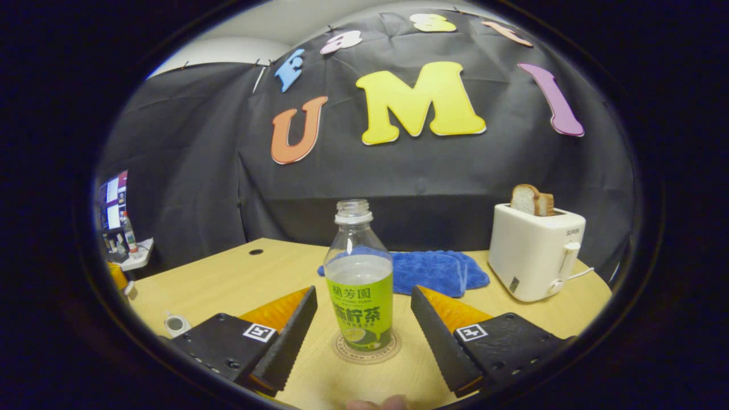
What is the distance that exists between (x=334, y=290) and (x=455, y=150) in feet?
1.436

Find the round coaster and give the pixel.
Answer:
(364, 359)

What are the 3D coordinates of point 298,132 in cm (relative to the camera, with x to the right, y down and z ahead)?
(-28.9, -36.9, 66.3)

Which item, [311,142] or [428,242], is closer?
[428,242]

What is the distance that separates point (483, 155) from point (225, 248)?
1313mm

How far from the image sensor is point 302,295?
12.1 cm

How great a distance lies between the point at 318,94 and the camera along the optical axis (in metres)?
0.613

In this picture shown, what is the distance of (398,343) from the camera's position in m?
0.179

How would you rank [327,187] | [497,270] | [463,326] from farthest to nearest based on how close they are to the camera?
[327,187]
[497,270]
[463,326]

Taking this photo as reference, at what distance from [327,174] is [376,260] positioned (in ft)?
1.675

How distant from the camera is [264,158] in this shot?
780 mm

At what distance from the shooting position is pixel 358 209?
13.7cm

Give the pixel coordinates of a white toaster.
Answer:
[535,250]

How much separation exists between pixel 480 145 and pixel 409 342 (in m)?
0.479

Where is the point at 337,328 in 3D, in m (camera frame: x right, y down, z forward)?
(-0.044, 0.198, 0.214)

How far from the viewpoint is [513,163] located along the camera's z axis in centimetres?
32.2

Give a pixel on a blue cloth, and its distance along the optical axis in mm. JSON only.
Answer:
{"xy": [433, 270], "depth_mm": 346}

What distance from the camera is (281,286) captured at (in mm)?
334

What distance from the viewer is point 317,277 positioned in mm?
389

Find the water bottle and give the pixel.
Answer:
(361, 296)

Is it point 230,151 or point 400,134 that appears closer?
point 400,134
